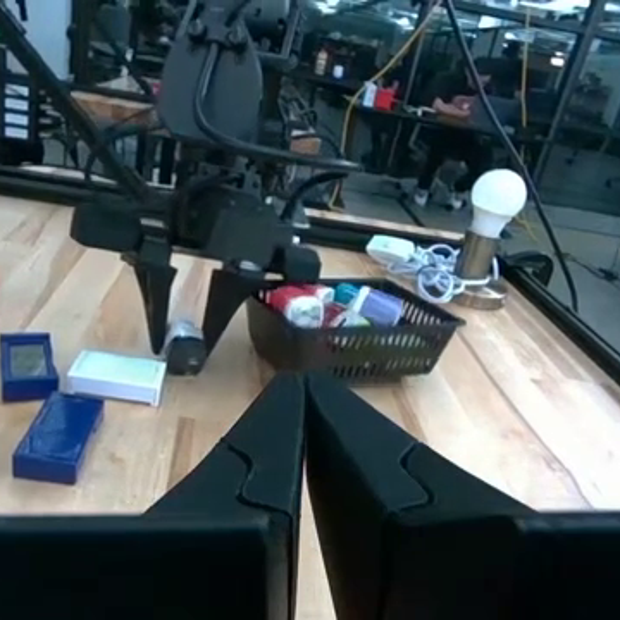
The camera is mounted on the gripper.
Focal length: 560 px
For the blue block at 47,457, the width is 1.4 in.
